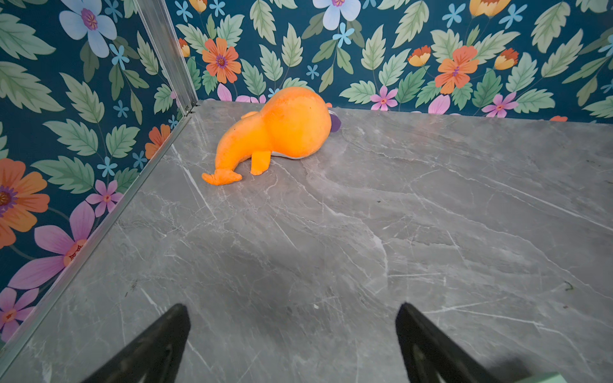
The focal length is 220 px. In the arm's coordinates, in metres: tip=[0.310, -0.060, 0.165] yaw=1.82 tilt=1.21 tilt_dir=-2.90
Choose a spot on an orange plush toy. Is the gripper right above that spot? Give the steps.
Orange plush toy: pixel (275, 133)
Spot straight below the gripper: (296, 362)
Error right in the image ~ -0.031 m
Error up in the image ~ 0.261 m
Image right, in the arm's axes = (cos(yaw), sin(yaw)) = (cos(1.82), sin(1.82)) = (-0.247, 0.969)
Image up, in the arm's axes = (-sin(yaw), cos(yaw)) = (-0.969, -0.247)
Move = error right * image right + error up * image up = -0.031 * (-0.247, 0.969) + 0.261 * (-0.969, -0.247) = (-0.245, -0.095) m
New position = tip + move = (0.310, -0.060) + (-0.245, -0.095) = (0.065, -0.155) m
Distance to move = sqrt((-0.245)**2 + (-0.095)**2) = 0.263 m
Lined up (within 0.02 m)? 0.263 >= 0.02, so no
